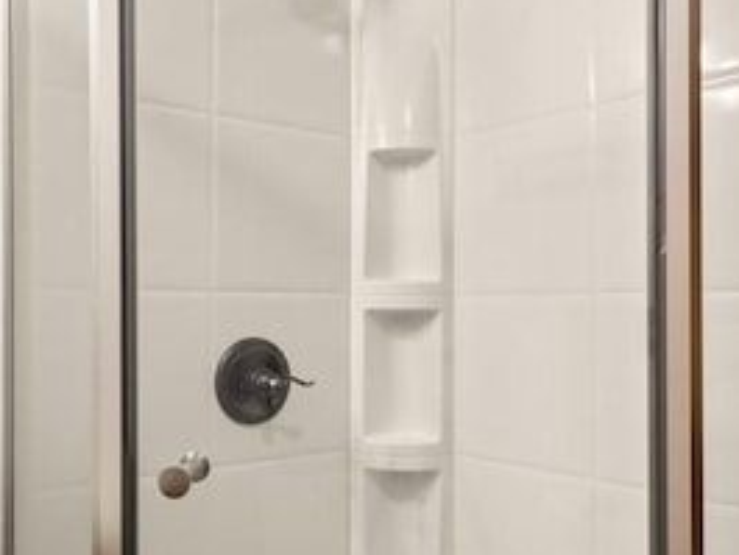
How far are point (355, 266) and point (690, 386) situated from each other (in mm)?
389

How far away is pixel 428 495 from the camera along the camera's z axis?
112 cm

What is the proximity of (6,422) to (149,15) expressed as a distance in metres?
0.68

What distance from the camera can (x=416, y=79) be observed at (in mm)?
1093

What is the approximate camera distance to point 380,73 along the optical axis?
1.08 m

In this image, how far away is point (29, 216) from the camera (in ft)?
4.39

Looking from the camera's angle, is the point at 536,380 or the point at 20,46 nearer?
the point at 536,380

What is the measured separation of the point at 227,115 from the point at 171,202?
118 mm

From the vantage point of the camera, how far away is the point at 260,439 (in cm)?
109

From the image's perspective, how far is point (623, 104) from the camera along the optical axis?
1.02 meters

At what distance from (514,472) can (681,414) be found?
25cm

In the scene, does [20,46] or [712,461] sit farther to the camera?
[20,46]

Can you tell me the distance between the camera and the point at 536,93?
1085 mm

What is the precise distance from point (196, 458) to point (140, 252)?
25 centimetres

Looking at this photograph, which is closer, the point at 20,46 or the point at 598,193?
the point at 598,193

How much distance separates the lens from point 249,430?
3.55 feet

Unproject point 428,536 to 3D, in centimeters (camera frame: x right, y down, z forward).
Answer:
(7, 32, 112)

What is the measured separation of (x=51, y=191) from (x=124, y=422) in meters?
0.39

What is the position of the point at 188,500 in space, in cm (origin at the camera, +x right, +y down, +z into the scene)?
(-21, 26, 107)

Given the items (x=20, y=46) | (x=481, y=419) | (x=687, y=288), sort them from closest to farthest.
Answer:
(x=687, y=288) < (x=481, y=419) < (x=20, y=46)

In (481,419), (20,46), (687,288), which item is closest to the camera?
(687,288)

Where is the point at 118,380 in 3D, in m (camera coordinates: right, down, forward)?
(-0.29, 0.12, 1.05)

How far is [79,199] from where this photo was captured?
45.0 inches
